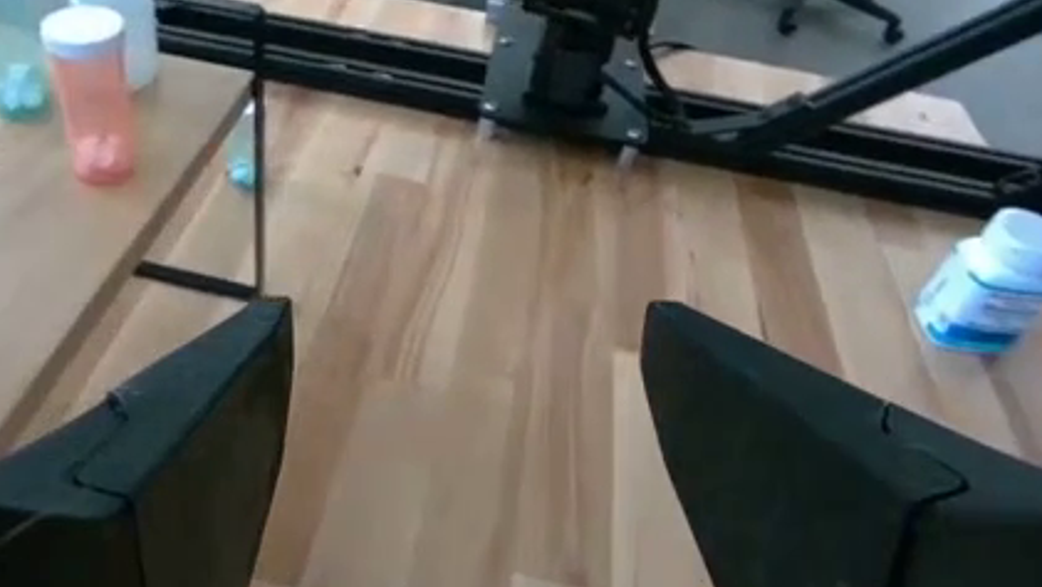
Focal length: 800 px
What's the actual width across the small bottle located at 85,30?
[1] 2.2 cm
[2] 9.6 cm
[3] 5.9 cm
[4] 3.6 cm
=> [1] 2.2 cm
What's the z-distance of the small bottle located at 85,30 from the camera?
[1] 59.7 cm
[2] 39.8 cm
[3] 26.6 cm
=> [3] 26.6 cm
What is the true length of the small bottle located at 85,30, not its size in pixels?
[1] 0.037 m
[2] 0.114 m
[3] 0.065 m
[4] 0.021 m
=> [3] 0.065 m
